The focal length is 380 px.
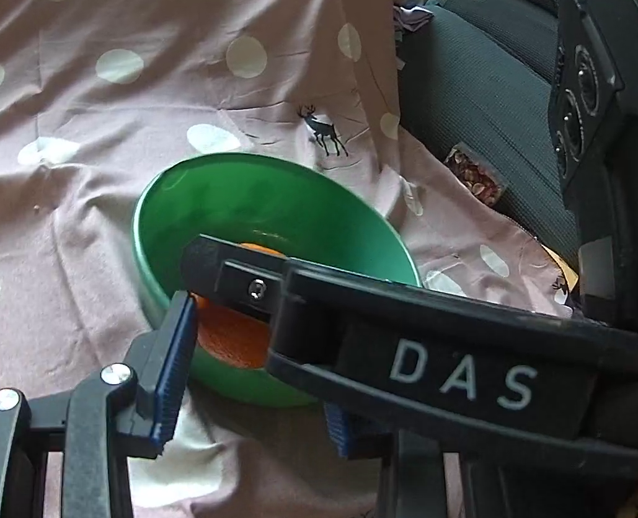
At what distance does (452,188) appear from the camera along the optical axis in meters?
0.634

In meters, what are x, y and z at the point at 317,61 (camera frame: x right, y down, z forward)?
(0.005, -0.310, 0.544)

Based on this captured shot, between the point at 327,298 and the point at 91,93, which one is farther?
the point at 91,93

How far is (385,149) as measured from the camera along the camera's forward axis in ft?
2.059

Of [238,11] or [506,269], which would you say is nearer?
[238,11]

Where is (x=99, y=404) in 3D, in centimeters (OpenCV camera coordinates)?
(-4.4, 3.2, 6.5)

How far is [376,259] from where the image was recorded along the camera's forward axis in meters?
0.314

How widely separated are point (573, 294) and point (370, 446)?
0.679 metres

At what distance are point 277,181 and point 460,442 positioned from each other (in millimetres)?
299

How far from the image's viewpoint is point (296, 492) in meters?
0.185

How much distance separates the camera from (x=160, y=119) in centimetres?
40.8

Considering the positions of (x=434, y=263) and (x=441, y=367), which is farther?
(x=434, y=263)

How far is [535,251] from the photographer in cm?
59.7

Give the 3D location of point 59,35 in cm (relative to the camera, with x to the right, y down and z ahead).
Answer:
(-33.2, -28.7, 34.5)

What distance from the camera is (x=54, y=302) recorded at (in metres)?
0.207

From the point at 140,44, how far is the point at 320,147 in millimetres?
302

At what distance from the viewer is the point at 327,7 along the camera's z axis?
1.722ft

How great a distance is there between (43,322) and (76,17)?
1.410 ft

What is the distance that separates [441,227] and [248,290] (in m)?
0.526

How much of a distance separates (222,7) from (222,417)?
57.1cm

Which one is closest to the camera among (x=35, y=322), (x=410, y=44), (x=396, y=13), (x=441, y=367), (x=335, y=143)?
(x=441, y=367)

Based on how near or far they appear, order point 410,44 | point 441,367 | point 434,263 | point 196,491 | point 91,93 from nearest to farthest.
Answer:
point 441,367 → point 196,491 → point 91,93 → point 434,263 → point 410,44

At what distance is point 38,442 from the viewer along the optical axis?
0.060m
